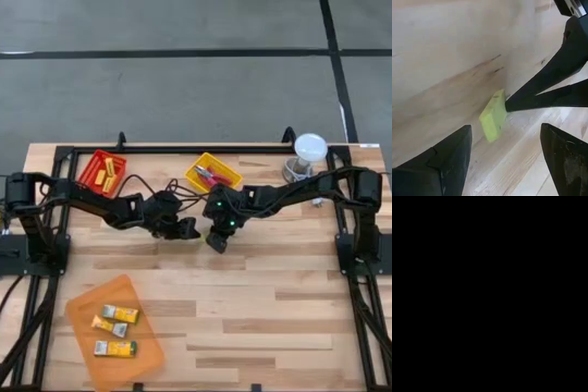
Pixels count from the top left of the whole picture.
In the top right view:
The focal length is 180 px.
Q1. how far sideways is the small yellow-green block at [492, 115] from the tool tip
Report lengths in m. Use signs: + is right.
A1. -0.010

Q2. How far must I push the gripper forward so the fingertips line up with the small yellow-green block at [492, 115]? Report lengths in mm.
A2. 19

